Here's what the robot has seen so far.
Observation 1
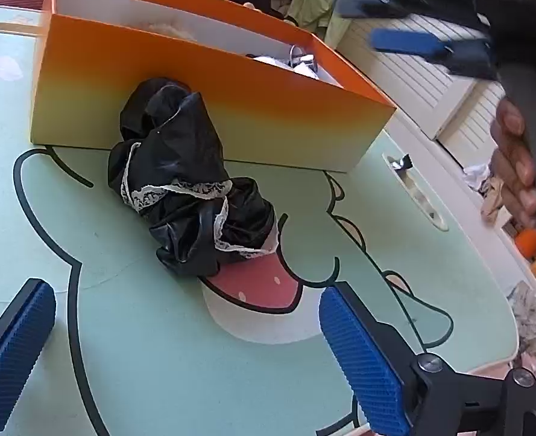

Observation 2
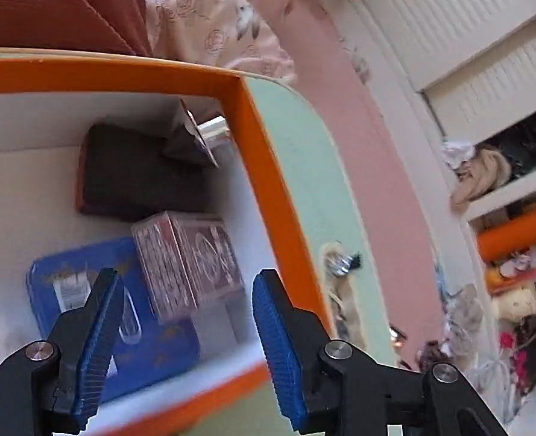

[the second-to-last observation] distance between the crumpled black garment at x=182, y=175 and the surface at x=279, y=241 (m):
0.078
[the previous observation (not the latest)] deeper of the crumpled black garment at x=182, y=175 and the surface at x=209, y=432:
crumpled black garment at x=182, y=175
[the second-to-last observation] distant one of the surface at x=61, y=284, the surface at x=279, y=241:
surface at x=279, y=241
